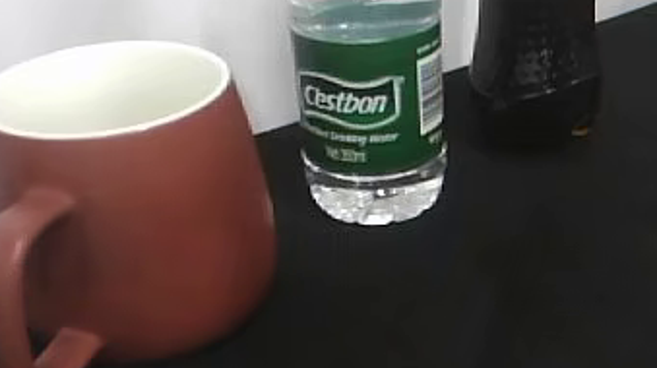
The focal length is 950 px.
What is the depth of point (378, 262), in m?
0.34
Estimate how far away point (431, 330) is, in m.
0.31
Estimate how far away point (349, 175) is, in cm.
35.2
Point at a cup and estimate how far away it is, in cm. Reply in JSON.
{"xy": [128, 241], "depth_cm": 27.2}
